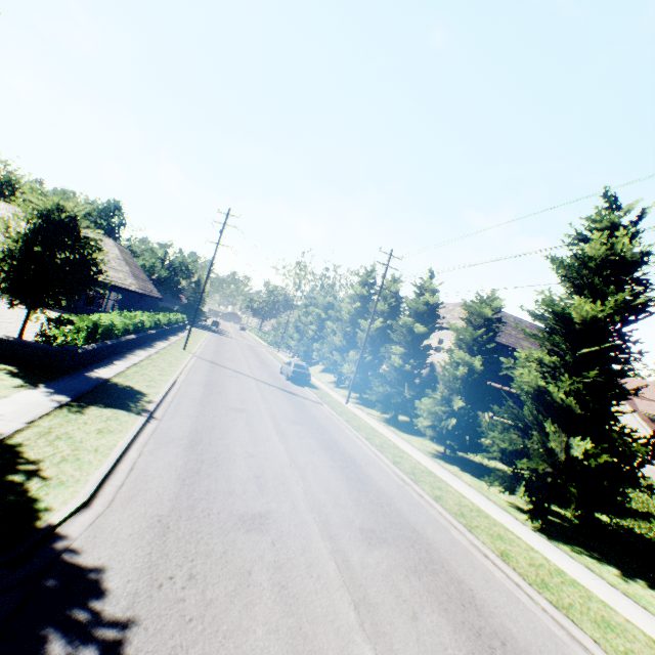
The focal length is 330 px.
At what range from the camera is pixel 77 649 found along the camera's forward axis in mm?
3408

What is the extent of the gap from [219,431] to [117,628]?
7.32 m

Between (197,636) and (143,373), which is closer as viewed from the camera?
(197,636)

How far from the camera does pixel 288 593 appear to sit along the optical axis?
4.99 metres

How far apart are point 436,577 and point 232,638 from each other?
4335mm

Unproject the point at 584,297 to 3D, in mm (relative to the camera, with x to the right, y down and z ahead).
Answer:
(9751, -1144, 12406)

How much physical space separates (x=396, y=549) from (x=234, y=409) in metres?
8.90

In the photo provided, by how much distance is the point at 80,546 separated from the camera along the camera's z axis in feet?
15.4

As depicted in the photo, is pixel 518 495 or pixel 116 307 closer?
pixel 518 495

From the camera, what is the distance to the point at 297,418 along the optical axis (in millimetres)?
15859

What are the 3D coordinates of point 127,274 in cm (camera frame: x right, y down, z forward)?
(-1902, -501, 3114)

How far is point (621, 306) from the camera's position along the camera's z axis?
1106cm

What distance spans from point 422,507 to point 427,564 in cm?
302

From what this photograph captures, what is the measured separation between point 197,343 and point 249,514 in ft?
96.3

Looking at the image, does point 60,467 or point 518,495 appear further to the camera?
point 518,495

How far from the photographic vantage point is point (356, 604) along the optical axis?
204 inches

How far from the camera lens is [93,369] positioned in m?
13.3

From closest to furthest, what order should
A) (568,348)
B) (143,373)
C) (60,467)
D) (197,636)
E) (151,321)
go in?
(197,636)
(60,467)
(568,348)
(143,373)
(151,321)

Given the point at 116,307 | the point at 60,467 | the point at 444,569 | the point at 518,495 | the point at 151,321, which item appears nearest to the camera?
the point at 60,467

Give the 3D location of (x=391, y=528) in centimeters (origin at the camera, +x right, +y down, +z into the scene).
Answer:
(155, 488, 795)

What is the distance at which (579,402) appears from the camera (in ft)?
36.9

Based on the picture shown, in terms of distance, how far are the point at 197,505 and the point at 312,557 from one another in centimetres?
249

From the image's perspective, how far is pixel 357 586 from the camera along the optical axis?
5582mm
